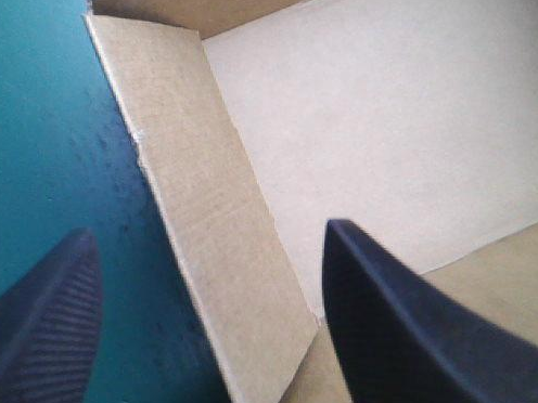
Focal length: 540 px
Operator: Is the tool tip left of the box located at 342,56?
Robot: Yes
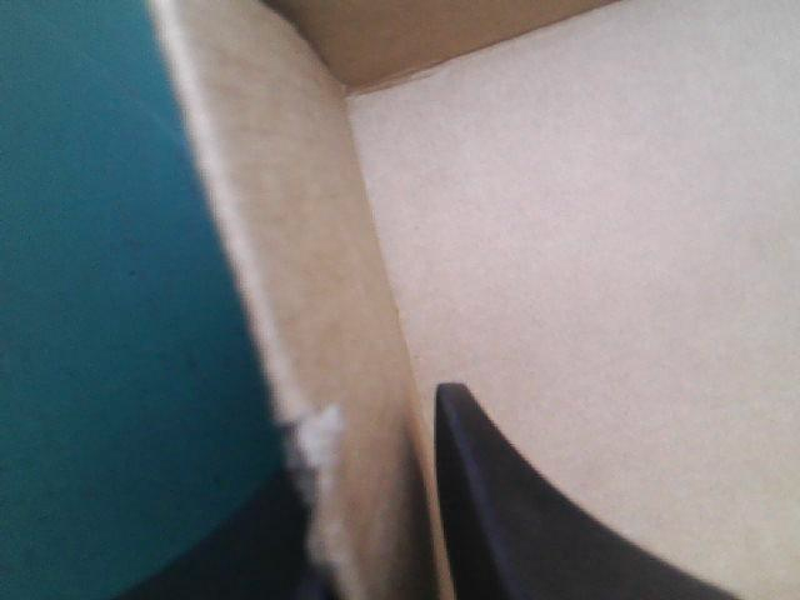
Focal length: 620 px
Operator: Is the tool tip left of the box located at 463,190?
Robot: Yes
